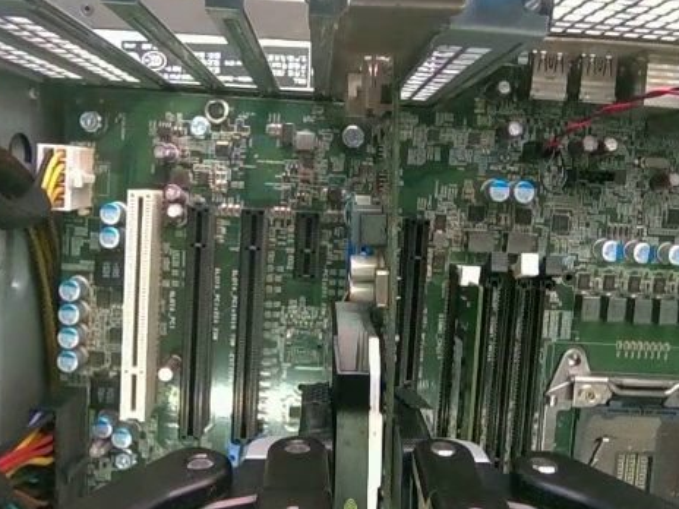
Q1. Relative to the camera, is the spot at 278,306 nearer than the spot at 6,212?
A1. No.

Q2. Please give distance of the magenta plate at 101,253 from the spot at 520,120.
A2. No magenta plate visible.

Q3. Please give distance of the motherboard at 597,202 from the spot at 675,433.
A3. ~3.9 in.

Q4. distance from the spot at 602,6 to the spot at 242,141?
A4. ~5.1 in.

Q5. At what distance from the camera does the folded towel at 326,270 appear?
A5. Folded towel not found.

